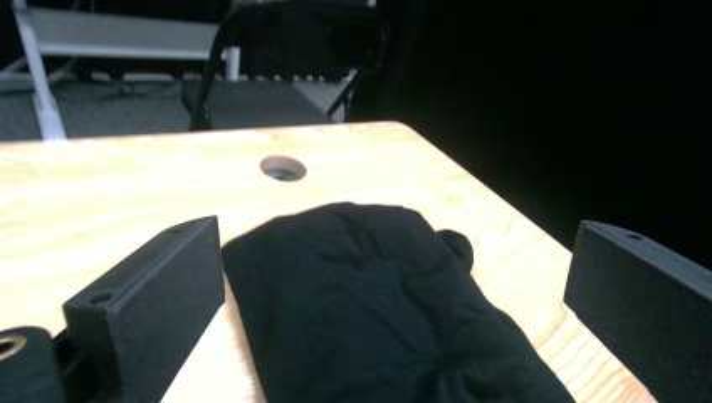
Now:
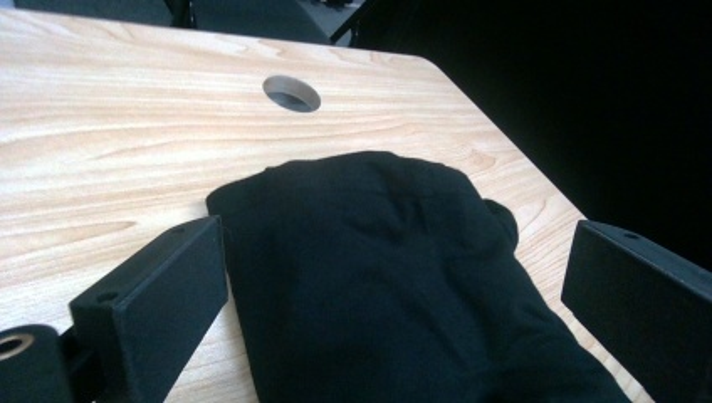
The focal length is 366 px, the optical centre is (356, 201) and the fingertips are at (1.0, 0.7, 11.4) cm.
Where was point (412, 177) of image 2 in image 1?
[366, 217]
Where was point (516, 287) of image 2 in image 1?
[457, 291]
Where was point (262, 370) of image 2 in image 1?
[261, 362]
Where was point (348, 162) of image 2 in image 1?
[317, 212]
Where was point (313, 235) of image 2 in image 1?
[291, 265]
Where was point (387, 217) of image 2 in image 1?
[348, 248]
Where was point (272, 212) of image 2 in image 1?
[262, 253]
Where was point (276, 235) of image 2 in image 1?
[265, 268]
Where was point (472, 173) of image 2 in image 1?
[441, 210]
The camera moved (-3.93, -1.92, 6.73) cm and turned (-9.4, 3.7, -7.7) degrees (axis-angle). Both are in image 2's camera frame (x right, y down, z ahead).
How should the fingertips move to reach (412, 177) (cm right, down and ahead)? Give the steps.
Same point in image 1: (366, 217)
Lens distortion: small
Without the rotation = (366, 217) rotated by (9.4, -3.7, 7.7) degrees = (344, 156)
Shift in x = 344 - 412 = -68 px
Pixels from centre = 344 - 356 = -12 px
Depth = (focal length · move right - pixels from centre · move ahead) / shift = (366 · (-3.93) - (-12) · 6.73) / (-68) = (-1438.38 - (-80.76)) / (-68) = -1357.62 / (-68) = 20.0 cm
Right of the camera = (x - centre x) · depth / focal length = (412 - 356) · 20.0 / 366 = 3.1 cm
Down from the camera = (y - centre y) · depth / focal length = (177 - 201) · 20.0 / 366 = -1.3 cm
From the fingertips = (right, down, depth) - fingertips = (3.1, -1.3, 20.0) - (1.0, 0.7, 11.4) = (2.1, -2.0, 8.6) cm
Between the fingers? no
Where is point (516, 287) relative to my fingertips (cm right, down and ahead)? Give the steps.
Same point in image 1: (457, 291)
Lens distortion: small
Without the rotation = (457, 291) rotated by (9.4, -3.7, 7.7) degrees = (421, 239)
Shift in x = 421 - 516 = -95 px
Pixels from centre = 421 - 356 = 65 px
Depth = (focal length · move right - pixels from centre · move ahead) / shift = (366 · (-3.93) - 65 · 6.73) / (-95) = (-1438.38 - 437.45) / (-95) = -1875.83 / (-95) = 19.7 cm
Right of the camera = (x - centre x) · depth / focal length = (516 - 356) · 19.7 / 366 = 8.6 cm
Down from the camera = (y - centre y) · depth / focal length = (287 - 201) · 19.7 / 366 = 4.6 cm
From the fingertips = (right, down, depth) - fingertips = (8.6, 4.6, 19.7) - (1.0, 0.7, 11.4) = (7.6, 3.9, 8.3) cm
Between the fingers? no
